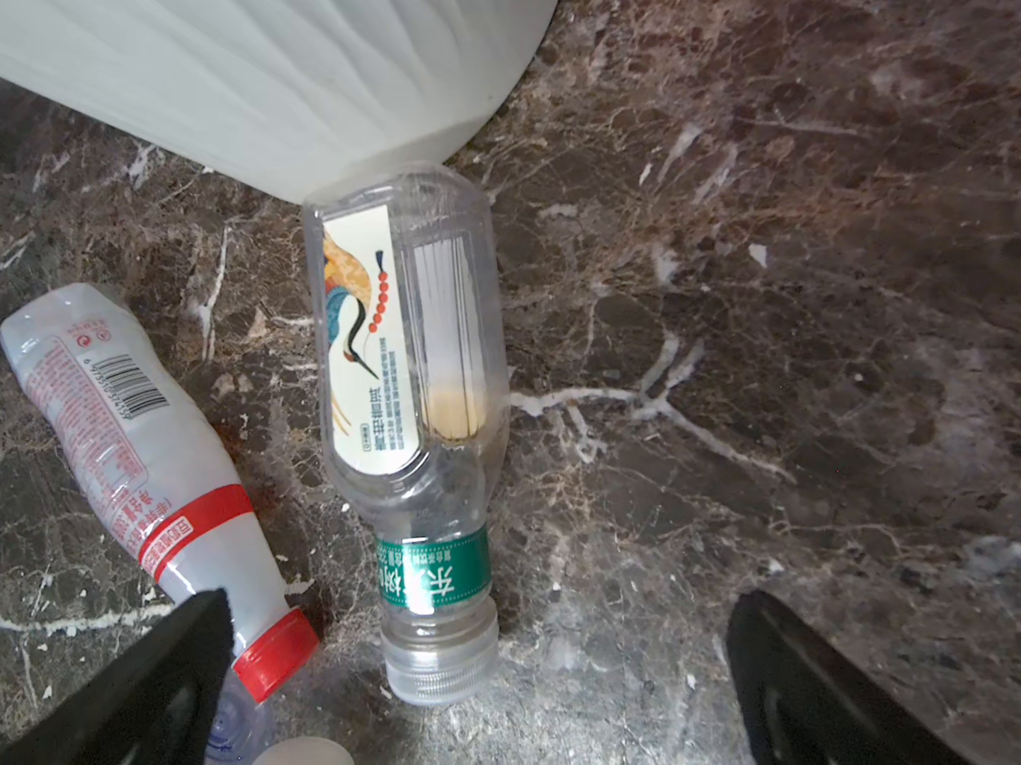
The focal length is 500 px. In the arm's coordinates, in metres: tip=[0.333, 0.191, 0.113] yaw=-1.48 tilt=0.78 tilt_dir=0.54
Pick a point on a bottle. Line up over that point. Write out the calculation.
Bottle: at (400, 234)
Going straight down, the gripper lands at: (586, 537)
Offset right in the image ≈ -0.039 m
Offset up in the image ≈ 0.090 m
Image right, in the arm's axes = (cos(yaw), sin(yaw)) = (cos(-1.48), sin(-1.48)) = (0.091, -0.996)
Image up, in the arm's axes = (-sin(yaw), cos(yaw)) = (0.996, 0.091)
Move = offset right · image right + offset up · image up = -0.039 · (0.091, -0.996) + 0.090 · (0.996, 0.091) = (0.086, 0.047) m
New position = tip + move = (0.333, 0.191) + (0.086, 0.047) = (0.419, 0.238) m
Length of the move = √(0.086² + 0.047²) = 0.098 m
Lined up to begin with (within 0.02 m)? 0.098 ≥ 0.02, so no
